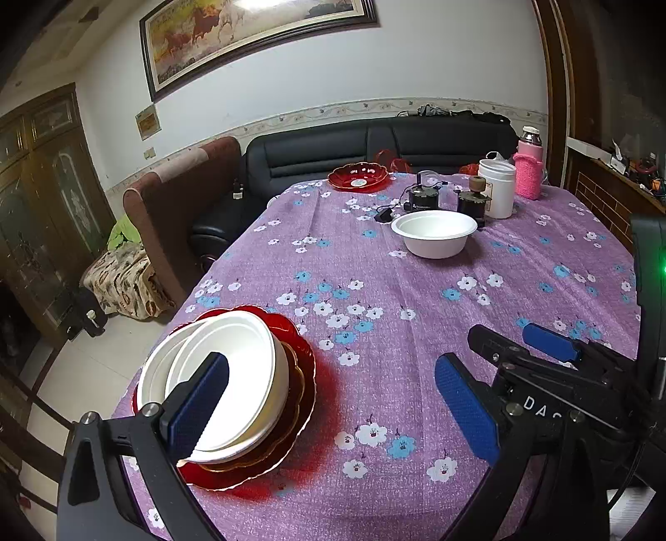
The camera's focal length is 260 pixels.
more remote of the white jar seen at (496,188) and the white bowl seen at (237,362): The white jar
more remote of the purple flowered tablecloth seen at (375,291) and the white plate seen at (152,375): The purple flowered tablecloth
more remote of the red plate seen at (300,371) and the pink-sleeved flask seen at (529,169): The pink-sleeved flask
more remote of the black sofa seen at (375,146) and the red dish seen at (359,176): The black sofa
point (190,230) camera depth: 126.2 centimetres
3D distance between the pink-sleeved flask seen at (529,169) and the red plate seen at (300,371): 64.0 centimetres
